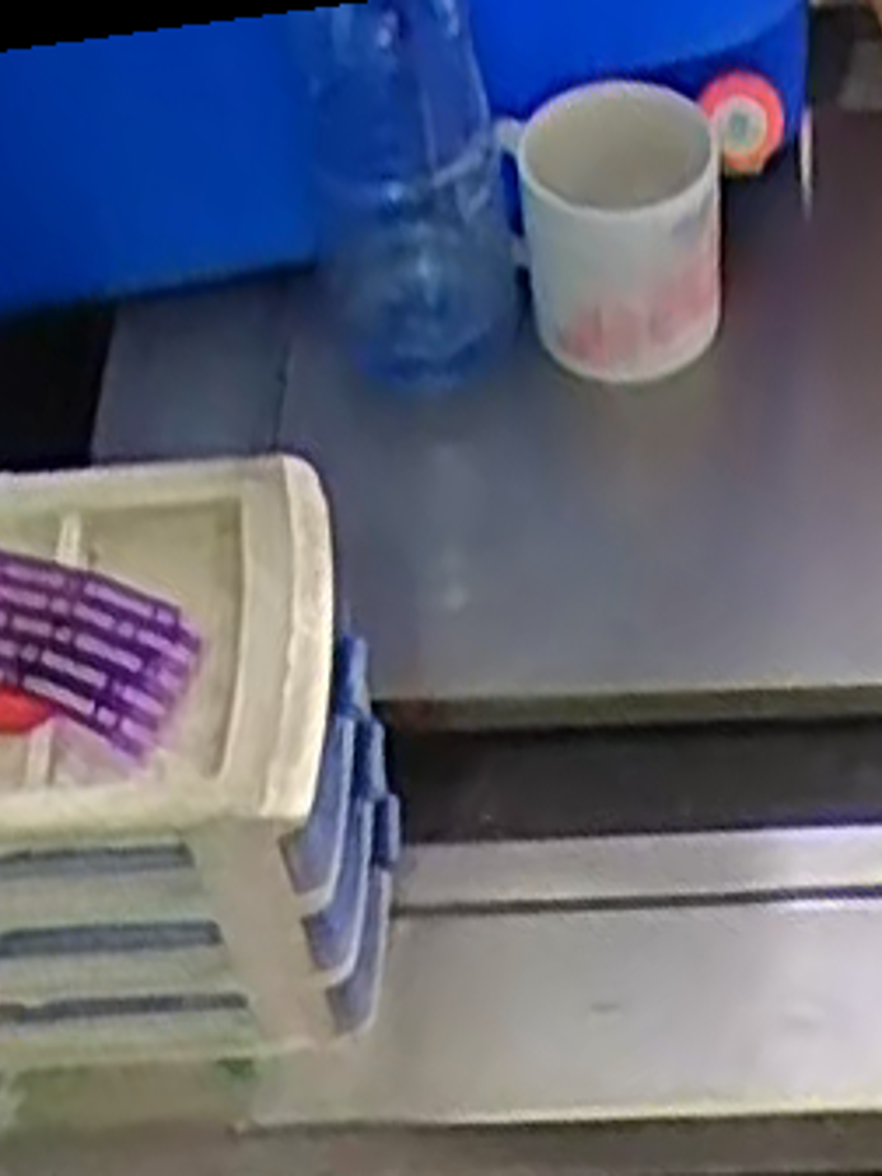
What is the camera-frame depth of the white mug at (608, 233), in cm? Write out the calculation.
Edges: (608, 80), (608, 384)
Physical size across the view ≈ 12.7 cm
Size in the image = 384 - 80 = 304 px
Focal length ≈ 2180 px
Depth = focal length · physical size / size in the image = 2180 · 12.7 / 304 = 91.1 cm
